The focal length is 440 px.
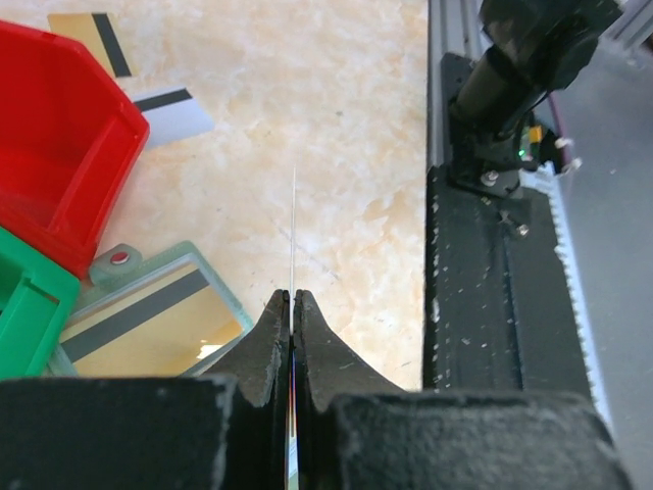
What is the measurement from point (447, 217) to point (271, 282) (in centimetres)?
16.3

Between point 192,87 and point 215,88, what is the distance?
2.0 cm

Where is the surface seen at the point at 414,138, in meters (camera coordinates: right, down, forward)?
(0.081, -0.099, 0.414)

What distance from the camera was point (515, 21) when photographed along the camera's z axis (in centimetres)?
34.4

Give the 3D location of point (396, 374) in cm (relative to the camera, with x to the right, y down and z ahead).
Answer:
(4.3, 8.1, 28.2)

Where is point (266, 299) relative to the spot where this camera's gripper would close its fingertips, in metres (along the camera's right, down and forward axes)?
(-0.027, 0.015, 0.131)

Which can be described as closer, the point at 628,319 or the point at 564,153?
the point at 628,319

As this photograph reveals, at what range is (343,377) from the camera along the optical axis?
7.9cm

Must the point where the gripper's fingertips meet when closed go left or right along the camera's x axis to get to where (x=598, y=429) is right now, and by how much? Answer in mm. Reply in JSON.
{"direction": "right", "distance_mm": 31}

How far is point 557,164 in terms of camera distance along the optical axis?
1.482 ft

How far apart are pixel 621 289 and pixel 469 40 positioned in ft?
1.108

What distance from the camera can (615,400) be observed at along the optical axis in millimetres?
318

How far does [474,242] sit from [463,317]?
0.236 ft

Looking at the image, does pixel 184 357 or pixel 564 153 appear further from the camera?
pixel 564 153

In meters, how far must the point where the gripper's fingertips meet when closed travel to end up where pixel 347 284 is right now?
0.159

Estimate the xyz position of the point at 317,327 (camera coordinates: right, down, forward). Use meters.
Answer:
(-0.002, 0.020, 0.110)

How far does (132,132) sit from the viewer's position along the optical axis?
0.273 m

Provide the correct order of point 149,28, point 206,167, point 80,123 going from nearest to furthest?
point 80,123 → point 206,167 → point 149,28

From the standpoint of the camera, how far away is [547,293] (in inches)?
13.86

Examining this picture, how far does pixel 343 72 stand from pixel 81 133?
25.5cm

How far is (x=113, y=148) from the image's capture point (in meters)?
0.256

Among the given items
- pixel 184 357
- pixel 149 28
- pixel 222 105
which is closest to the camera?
pixel 184 357

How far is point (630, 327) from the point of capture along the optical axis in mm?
361

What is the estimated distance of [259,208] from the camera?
0.316 m

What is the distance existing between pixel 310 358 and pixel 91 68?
240 millimetres

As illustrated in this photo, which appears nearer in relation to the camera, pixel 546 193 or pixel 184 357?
pixel 184 357

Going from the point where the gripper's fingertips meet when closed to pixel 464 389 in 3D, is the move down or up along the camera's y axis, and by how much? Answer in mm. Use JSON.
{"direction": "down", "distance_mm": 73}
